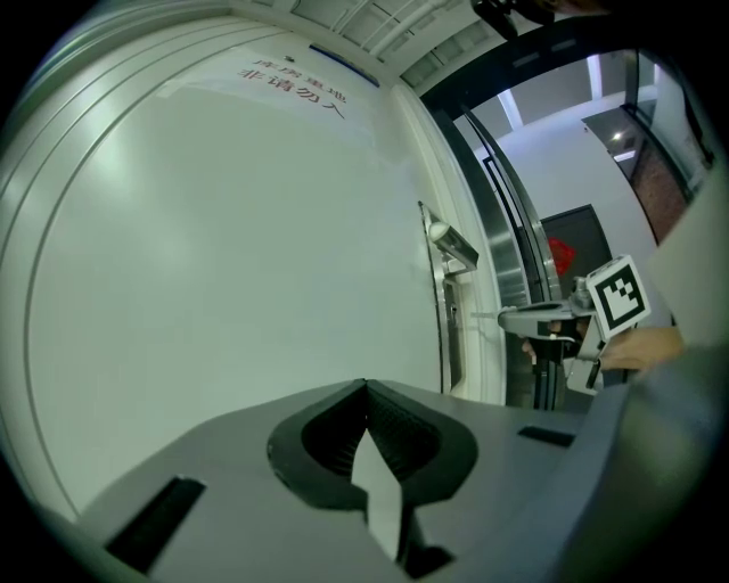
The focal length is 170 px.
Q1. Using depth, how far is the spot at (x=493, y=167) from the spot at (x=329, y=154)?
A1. 951 mm

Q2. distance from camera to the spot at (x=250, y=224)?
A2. 112 mm

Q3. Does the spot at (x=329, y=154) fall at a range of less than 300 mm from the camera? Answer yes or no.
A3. Yes

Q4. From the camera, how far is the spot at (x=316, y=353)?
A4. 127 mm

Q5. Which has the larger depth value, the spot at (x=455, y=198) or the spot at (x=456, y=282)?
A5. The spot at (x=455, y=198)

